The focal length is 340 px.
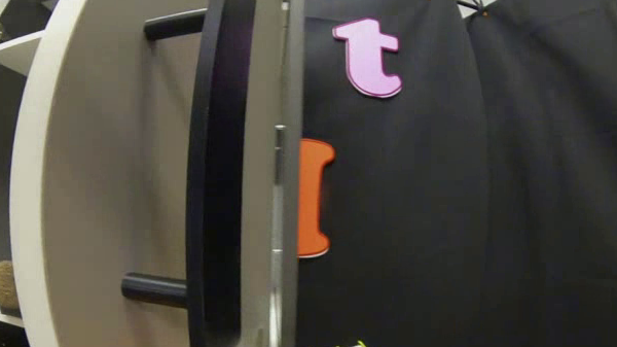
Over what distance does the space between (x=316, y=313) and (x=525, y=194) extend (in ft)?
2.37

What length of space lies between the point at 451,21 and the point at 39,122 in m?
1.32

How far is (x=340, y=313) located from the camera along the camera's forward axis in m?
0.79

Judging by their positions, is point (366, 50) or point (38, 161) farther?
point (366, 50)

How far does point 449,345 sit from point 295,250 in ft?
2.75

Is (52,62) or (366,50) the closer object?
(52,62)

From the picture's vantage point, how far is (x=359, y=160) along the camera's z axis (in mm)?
868

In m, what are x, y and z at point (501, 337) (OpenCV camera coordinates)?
(0.597, 0.526, 0.746)

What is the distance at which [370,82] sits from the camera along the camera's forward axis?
0.92 metres

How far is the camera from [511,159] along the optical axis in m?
0.89

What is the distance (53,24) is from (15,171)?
0.05 metres

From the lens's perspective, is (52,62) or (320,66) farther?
(320,66)

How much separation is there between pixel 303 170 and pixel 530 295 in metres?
0.76

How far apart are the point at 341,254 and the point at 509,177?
591 mm

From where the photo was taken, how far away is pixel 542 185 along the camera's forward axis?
0.77 m

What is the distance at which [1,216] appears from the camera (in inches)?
16.58

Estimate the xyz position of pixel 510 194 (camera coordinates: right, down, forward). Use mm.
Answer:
(622, 50, 871)

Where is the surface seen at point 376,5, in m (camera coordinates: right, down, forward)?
(0.245, -0.668, 0.992)

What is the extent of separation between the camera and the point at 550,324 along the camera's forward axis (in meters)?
0.61

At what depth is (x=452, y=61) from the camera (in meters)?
1.00

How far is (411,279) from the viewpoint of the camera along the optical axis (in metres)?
0.83
